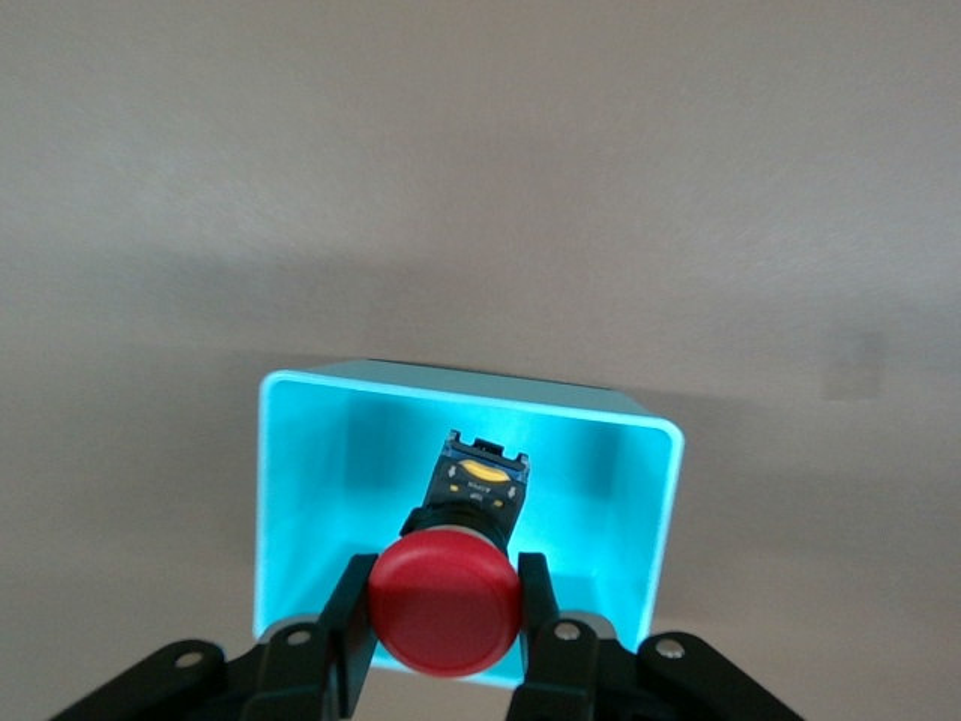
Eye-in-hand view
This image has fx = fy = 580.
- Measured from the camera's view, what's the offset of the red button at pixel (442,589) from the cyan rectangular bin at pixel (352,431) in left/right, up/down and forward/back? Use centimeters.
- Right by 5.2 cm / down by 2.2 cm / back by 13.5 cm
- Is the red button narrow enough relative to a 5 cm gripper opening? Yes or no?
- Yes
